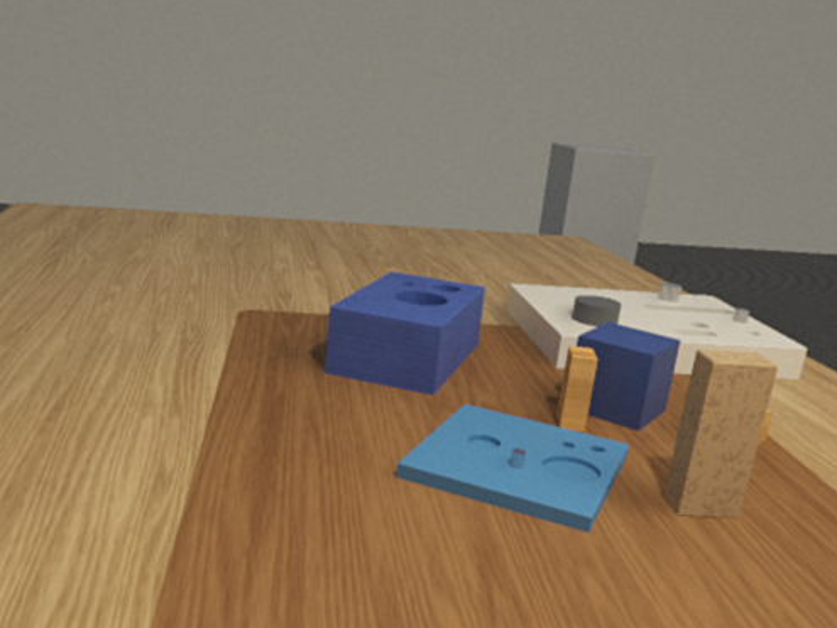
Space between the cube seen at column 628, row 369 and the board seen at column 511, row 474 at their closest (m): 0.05
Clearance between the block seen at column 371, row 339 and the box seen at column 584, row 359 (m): 0.08
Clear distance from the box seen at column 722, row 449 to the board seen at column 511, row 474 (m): 0.03
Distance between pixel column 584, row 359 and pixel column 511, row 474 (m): 0.11
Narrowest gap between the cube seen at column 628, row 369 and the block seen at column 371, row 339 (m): 0.09
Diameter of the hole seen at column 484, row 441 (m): 0.02
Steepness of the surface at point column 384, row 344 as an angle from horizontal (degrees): 90
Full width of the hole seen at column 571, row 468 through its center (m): 0.03
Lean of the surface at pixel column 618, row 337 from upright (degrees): 88
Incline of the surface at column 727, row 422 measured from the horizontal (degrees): 90
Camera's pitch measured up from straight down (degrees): 75
